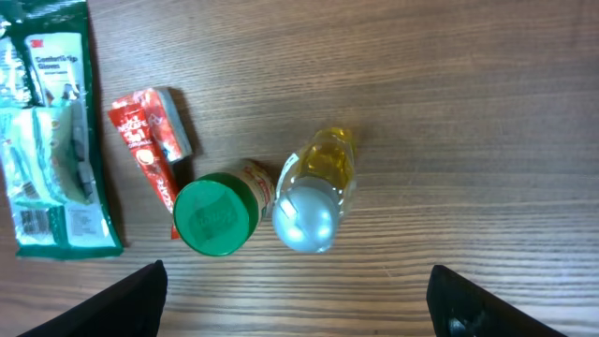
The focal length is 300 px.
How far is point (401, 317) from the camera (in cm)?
32.0
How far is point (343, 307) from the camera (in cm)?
33.0
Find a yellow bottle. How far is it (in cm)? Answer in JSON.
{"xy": [316, 183], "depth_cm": 14.6}
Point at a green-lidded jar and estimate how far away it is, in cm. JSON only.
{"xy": [223, 204], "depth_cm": 23.5}
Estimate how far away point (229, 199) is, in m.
0.233
